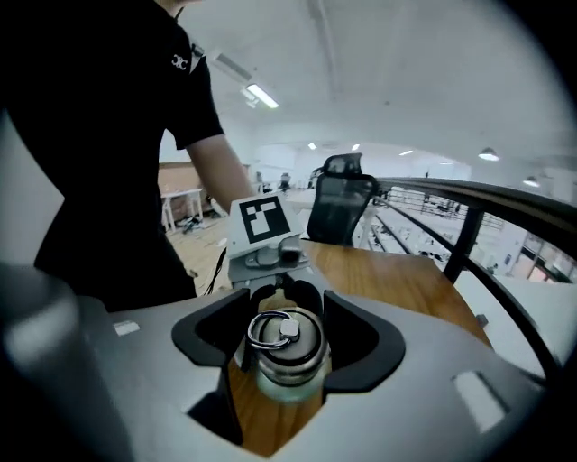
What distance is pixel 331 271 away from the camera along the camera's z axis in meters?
0.346

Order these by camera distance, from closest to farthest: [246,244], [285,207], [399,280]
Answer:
[246,244], [285,207], [399,280]

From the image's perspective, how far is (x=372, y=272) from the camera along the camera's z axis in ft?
1.062

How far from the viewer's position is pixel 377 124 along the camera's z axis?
9.367ft

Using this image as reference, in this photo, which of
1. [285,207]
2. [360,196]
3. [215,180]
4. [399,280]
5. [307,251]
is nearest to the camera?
[285,207]

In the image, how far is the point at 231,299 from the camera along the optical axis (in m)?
0.070

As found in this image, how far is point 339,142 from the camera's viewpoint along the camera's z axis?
11.912 ft

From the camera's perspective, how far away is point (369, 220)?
1130 millimetres

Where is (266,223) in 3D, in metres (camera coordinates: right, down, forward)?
(-0.025, -0.002, 0.152)

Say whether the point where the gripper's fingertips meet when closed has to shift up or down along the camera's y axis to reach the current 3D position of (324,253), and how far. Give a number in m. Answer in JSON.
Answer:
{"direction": "down", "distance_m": 0.038}

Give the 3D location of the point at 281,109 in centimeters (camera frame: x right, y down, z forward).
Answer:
(-22.0, -361.3, 349.0)

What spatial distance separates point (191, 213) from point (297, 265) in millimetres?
3871

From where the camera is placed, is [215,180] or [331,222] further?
[331,222]

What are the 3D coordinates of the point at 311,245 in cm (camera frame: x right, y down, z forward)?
(8.0, 7.3, 47.2)

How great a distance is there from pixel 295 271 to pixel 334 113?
4.560m

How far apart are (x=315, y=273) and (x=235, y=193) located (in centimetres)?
19.6

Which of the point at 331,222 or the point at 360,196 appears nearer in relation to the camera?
the point at 360,196

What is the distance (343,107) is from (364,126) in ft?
2.587

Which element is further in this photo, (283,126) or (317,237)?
(283,126)

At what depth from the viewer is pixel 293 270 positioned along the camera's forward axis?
15.8cm

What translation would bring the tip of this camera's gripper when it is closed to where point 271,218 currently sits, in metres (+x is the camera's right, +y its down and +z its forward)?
(-0.013, -0.061, 0.049)

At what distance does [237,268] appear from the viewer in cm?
14.5

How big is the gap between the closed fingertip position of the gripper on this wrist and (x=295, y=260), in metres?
0.048

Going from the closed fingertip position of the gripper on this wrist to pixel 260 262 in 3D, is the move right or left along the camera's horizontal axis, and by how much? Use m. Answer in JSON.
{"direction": "left", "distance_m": 0.025}

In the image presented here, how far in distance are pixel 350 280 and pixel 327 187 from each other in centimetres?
83.6

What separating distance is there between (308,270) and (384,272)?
295mm

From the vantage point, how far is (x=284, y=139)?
4.128m
